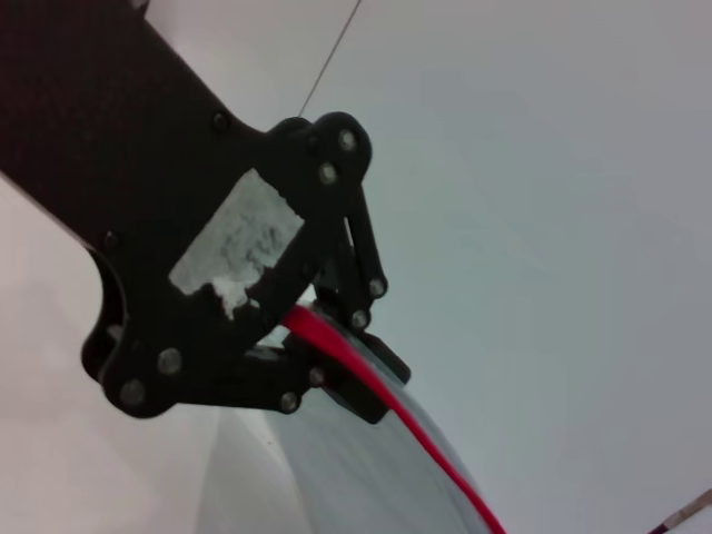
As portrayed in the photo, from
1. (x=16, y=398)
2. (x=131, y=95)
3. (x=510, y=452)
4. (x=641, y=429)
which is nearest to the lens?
(x=131, y=95)

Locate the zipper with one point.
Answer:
(434,451)

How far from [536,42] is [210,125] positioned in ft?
1.027

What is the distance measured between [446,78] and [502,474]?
0.250 m

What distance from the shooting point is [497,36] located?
0.408 metres

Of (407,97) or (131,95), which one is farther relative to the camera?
(407,97)

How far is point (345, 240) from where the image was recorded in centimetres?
14.6

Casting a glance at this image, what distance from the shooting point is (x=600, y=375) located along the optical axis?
360 mm

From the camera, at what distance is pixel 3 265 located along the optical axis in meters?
0.330

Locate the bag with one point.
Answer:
[335,468]

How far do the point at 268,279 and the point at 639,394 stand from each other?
271 mm

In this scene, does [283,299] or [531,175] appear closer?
[283,299]

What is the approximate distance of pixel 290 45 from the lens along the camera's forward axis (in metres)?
0.551

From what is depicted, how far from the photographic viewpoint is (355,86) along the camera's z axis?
496 millimetres

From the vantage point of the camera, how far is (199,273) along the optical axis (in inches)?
5.02

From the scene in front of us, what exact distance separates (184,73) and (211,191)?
21mm

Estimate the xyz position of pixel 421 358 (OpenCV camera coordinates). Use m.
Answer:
(0.039, 0.061, 0.452)

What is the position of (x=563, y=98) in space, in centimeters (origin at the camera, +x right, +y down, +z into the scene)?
(11.1, -9.5, 37.7)

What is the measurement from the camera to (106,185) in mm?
116
